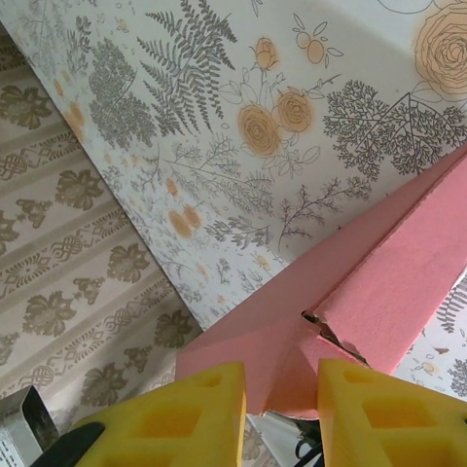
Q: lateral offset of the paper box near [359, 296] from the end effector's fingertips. 2.4cm right to line up with the paper box near [359, 296].
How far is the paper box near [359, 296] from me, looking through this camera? 11.3cm from the camera.
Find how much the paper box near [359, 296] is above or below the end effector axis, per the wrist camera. You need 0.7cm up.
